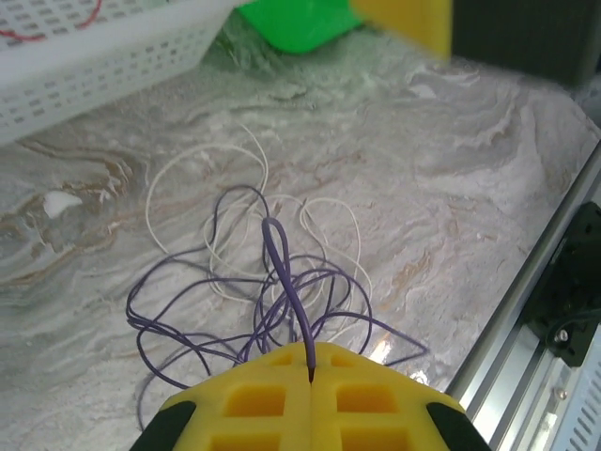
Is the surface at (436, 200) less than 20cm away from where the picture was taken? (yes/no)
no
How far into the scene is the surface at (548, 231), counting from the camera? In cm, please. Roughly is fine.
around 40cm
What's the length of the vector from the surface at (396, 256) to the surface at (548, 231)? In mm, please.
around 203mm
